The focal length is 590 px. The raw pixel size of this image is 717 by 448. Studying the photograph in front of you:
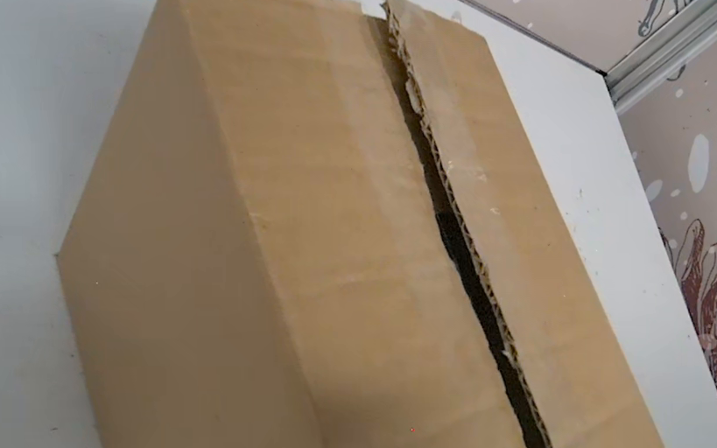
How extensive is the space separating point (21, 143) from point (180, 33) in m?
0.18

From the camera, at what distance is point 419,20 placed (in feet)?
0.69

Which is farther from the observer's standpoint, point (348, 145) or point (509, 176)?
point (509, 176)

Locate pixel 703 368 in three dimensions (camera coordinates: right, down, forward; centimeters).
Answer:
(35.7, 14.0, 56.3)

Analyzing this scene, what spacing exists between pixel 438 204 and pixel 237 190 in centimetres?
6.5

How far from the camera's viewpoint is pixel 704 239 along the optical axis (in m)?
0.67

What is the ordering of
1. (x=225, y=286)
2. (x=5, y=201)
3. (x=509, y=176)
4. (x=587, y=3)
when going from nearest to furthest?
(x=225, y=286) < (x=509, y=176) < (x=5, y=201) < (x=587, y=3)

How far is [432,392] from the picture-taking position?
5.90 inches

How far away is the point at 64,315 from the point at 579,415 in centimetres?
22.2

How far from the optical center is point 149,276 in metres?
0.20

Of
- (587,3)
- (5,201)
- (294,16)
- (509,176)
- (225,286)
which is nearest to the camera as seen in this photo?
(225,286)

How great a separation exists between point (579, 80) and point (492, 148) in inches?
21.61

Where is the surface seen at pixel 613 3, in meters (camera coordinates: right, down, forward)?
(0.303, -0.240, 0.695)

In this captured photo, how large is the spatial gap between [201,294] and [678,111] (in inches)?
28.82

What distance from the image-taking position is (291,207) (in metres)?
0.15

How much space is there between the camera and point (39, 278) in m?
0.28

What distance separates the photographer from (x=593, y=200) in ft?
1.93

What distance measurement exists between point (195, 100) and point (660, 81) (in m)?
0.75

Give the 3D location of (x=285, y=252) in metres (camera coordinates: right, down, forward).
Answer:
(-0.017, 0.007, 0.146)

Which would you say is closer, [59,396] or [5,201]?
[59,396]

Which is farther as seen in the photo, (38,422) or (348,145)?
(38,422)

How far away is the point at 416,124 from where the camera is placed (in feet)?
0.64

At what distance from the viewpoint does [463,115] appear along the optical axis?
20.3cm
